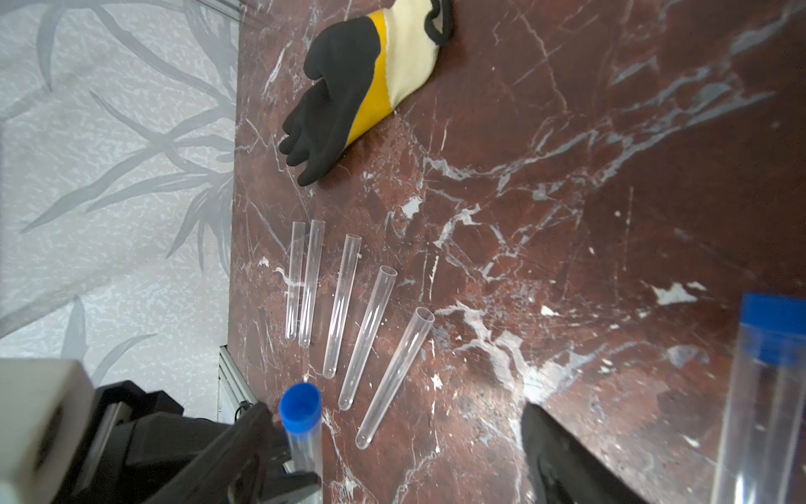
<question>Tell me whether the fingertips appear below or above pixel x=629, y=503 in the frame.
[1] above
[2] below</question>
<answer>1</answer>
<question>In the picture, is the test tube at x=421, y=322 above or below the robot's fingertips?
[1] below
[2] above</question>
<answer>2</answer>
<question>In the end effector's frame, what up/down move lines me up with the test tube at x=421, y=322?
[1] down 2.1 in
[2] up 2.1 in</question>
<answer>1</answer>
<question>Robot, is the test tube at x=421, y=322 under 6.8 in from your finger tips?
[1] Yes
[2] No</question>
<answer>1</answer>
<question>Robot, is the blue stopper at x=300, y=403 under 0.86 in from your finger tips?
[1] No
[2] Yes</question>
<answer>1</answer>
